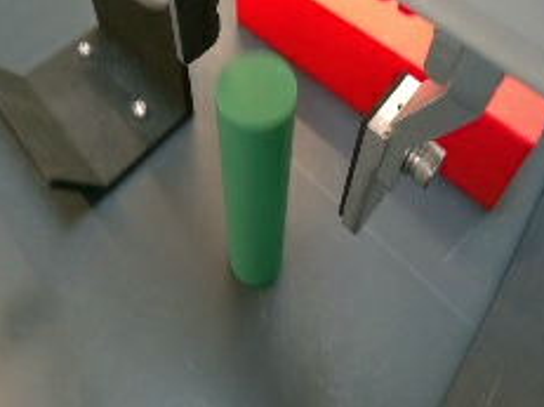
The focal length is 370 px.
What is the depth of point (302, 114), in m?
0.28
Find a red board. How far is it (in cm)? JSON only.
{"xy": [328, 22], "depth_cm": 25.8}
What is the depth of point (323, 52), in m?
0.27
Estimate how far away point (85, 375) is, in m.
0.19
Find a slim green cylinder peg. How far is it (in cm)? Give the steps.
Location: (257, 90)
Edges: (222, 169), (288, 169)
Size in the image = 288 - 222 = 66 px
Physical size ≈ 2.8 cm
Distance = focal length × physical size / size in the image = 370 × 2.8 / 66 = 15.7 cm
